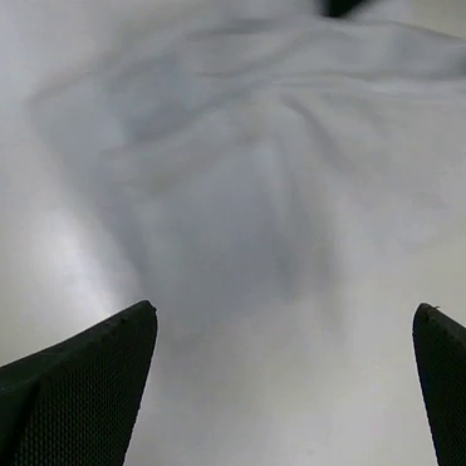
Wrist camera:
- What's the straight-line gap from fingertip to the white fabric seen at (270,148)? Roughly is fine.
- approximately 15 cm
